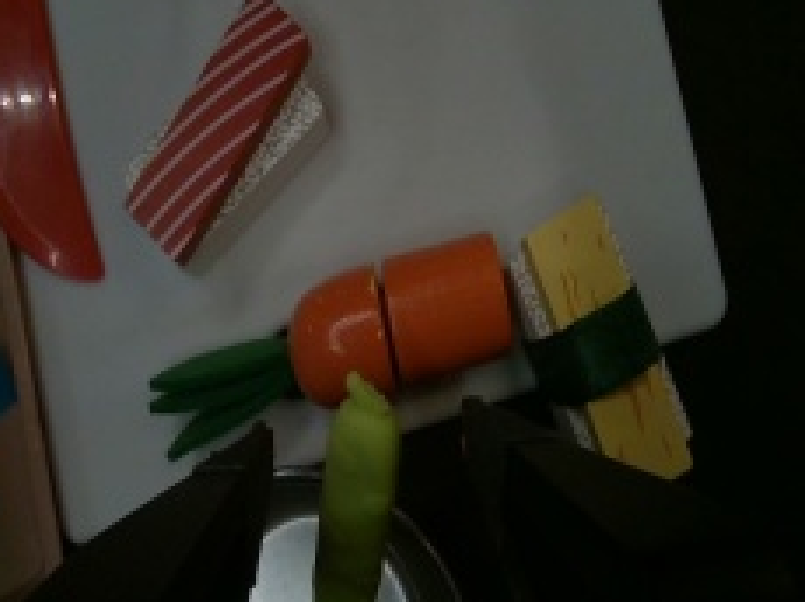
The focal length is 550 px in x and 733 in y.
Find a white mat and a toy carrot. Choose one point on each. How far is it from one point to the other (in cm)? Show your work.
White mat: pixel (523, 57), depth ~ 22.6 cm
Toy carrot: pixel (439, 306), depth ~ 18.9 cm
Gap across the image ~ 8.9 cm
Depth gap = 22.6 - 18.9 = 3.7 cm
Straight-line distance = sqrt(gap across the image**2 + depth gap**2) = sqrt(8.9**2 + 3.7**2) = 9.6 cm
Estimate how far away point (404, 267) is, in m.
0.20
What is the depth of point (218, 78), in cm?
20.0
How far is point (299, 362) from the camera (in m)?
0.20
